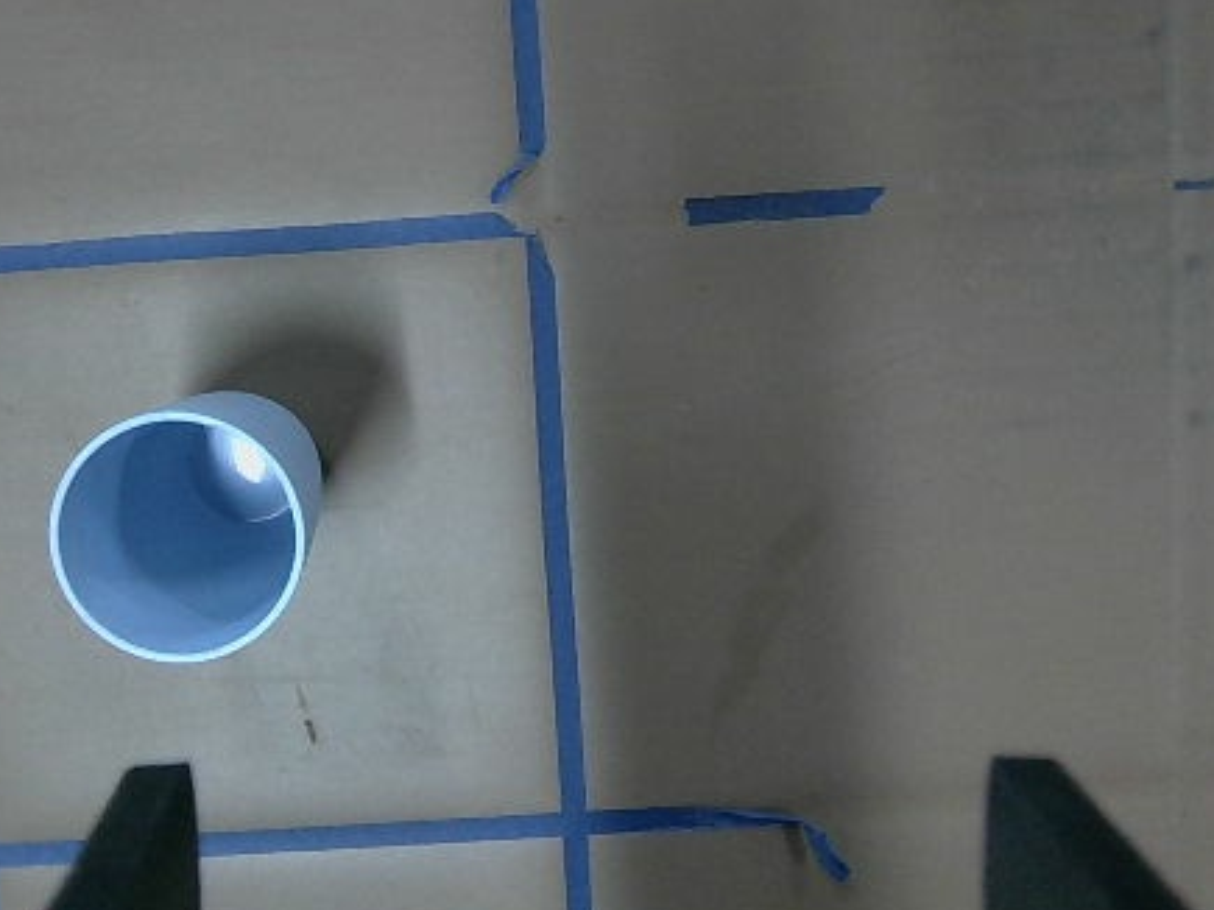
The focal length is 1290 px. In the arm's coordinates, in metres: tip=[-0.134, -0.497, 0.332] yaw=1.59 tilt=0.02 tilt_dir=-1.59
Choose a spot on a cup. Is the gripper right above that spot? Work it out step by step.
Cup: pixel (185, 512)
Spot straight below the gripper: (551, 367)
Error right in the image ≈ -0.139 m
Error up in the image ≈ -0.052 m
Image right, in the arm's axes = (cos(yaw), sin(yaw)) = (cos(1.59), sin(1.59)) = (-0.019, 1.000)
Image up, in the arm's axes = (-sin(yaw), cos(yaw)) = (-1.000, -0.019)
Move = error right * image right + error up * image up = -0.139 * (-0.019, 1.000) + (-0.052) * (-1.000, -0.019) = (0.055, -0.138) m
New position = tip + move = (-0.134, -0.497) + (0.055, -0.138) = (-0.079, -0.635) m
Length of the move = sqrt(0.055^2 + (-0.138)^2) = 0.149 m
Lined up (within 0.02 m)? 0.149 >= 0.02, so no
